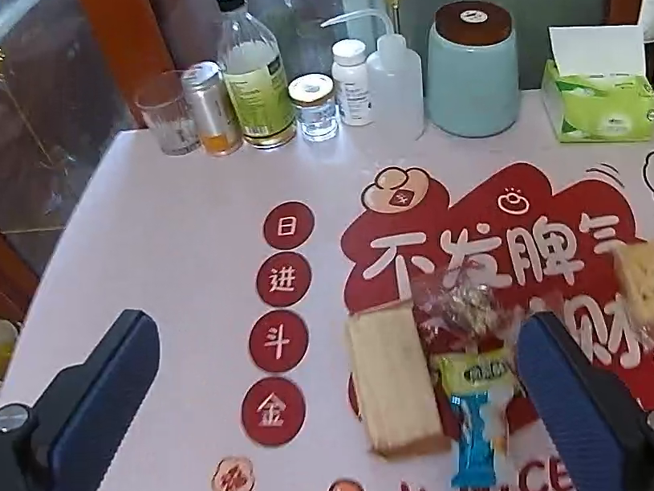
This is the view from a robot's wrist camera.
Prompt: If the pale square cracker stays put, which way does the long tan wafer bar go to reach it, right or left?
Response: Right.

Prompt: Seen from the wrist camera, is moving the pale square cracker toward the blue-and-white candy packet a move to the right or to the left?
Response: Left.

Prompt: In the wrist camera image, does the teal canister need to be moved right or left to be at the green tissue box at <601, 102>?
Response: Right.

